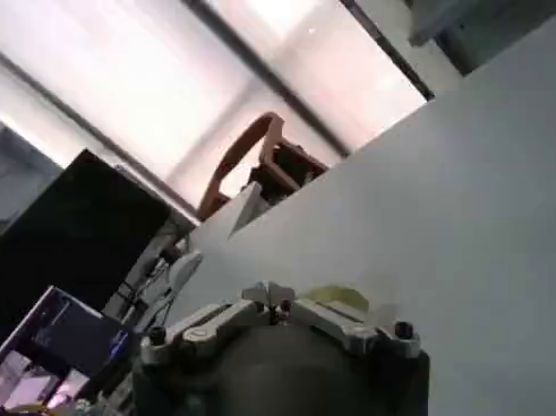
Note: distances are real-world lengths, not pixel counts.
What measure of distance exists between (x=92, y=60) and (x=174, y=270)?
1.744 meters

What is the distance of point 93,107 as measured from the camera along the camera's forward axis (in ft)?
7.669

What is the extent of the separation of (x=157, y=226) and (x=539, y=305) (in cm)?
106.0

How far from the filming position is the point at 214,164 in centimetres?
234.5

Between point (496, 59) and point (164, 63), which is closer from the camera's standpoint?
point (496, 59)

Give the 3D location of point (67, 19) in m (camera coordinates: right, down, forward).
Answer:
(-1.116, -0.996, 1.928)

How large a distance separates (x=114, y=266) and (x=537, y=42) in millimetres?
1027

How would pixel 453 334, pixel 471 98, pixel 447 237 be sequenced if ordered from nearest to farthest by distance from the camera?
pixel 453 334 → pixel 447 237 → pixel 471 98

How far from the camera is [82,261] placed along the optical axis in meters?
0.985

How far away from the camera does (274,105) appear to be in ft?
6.278

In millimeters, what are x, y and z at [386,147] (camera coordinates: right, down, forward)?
(141, -79, 500)

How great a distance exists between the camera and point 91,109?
2.349 m

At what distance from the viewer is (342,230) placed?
445 mm

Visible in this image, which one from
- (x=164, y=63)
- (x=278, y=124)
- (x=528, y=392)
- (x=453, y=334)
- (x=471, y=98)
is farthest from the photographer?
(x=164, y=63)

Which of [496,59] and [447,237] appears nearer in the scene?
[447,237]

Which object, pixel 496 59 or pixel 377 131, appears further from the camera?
pixel 377 131

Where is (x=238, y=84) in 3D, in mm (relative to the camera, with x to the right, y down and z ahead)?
(-202, -622, 1887)

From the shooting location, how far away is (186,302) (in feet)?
2.455

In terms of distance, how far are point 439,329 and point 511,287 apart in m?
0.052

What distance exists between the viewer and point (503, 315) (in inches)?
8.99

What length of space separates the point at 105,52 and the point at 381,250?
213.0 cm

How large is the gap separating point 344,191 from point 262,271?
0.548 ft

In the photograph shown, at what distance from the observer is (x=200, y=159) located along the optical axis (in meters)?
2.358
